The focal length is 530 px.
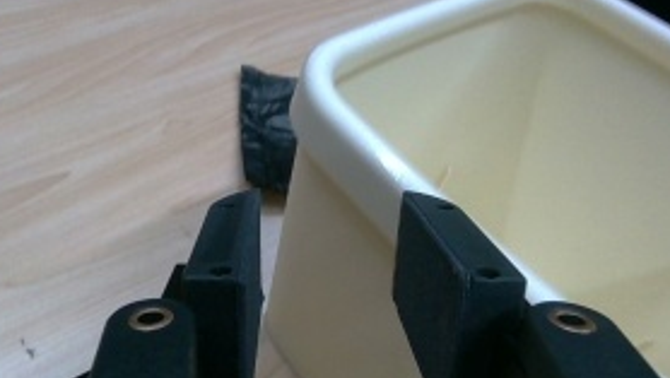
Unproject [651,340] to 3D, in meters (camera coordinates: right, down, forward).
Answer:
(0.139, 0.067, 0.241)

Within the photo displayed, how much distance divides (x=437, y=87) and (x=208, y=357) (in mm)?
168

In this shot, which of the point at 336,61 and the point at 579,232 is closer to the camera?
the point at 336,61

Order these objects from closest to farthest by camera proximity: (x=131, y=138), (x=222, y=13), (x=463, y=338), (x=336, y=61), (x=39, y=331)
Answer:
1. (x=463, y=338)
2. (x=336, y=61)
3. (x=39, y=331)
4. (x=131, y=138)
5. (x=222, y=13)

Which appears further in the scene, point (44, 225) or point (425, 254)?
point (44, 225)

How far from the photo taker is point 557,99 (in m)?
0.251

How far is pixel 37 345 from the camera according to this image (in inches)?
8.59

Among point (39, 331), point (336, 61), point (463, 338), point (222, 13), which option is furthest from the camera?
point (222, 13)

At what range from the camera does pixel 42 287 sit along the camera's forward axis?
9.28 inches

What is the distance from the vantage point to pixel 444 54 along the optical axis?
211mm

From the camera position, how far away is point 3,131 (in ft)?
0.956

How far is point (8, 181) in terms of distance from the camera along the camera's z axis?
10.61 inches

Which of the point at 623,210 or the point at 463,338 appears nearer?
the point at 463,338

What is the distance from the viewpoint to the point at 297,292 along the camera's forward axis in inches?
8.28

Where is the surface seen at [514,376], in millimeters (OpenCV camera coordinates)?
(25, 27, 76)

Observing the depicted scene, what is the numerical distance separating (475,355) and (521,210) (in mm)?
207

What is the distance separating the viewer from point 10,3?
369mm

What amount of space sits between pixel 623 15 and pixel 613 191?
0.073 m

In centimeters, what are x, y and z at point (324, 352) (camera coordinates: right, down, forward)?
(-0.5, 6.8, 21.3)

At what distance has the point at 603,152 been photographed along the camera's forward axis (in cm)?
24.3

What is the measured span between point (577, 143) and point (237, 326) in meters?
0.219

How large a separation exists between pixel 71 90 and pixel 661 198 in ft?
1.072

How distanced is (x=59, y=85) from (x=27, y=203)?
98 millimetres
